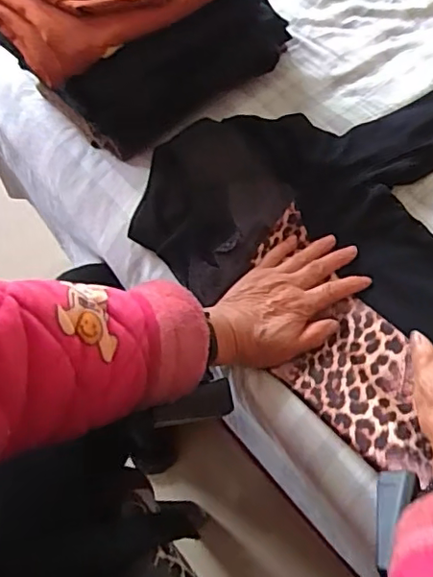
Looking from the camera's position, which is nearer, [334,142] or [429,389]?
[429,389]

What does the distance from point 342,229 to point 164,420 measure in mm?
252

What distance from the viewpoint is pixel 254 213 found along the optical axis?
0.569 metres

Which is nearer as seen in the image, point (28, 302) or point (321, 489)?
point (28, 302)

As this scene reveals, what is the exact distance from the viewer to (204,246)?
0.562 m

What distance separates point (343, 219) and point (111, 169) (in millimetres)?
279

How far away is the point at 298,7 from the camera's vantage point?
0.730 meters

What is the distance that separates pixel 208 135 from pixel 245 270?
0.516ft

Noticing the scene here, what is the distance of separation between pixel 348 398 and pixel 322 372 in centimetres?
3.5

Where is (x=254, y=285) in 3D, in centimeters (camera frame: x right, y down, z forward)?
(4.1, -0.6, 53.7)

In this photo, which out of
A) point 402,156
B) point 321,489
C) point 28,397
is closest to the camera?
point 28,397

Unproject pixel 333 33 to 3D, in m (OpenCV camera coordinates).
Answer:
(0.160, -0.349, 0.696)

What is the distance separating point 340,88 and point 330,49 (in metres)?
0.071

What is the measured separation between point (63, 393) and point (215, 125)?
0.338 meters

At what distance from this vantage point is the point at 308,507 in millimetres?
568

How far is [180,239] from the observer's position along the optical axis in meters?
0.565

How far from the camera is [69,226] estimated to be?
2.427ft

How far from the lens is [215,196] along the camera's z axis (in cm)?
57.8

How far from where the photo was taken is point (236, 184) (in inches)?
22.85

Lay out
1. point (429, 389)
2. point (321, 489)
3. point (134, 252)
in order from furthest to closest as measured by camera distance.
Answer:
1. point (134, 252)
2. point (321, 489)
3. point (429, 389)

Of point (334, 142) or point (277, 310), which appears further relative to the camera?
point (334, 142)

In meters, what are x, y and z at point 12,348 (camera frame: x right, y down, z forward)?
(-0.119, 0.033, 0.363)

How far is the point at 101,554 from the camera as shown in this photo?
1.700 feet
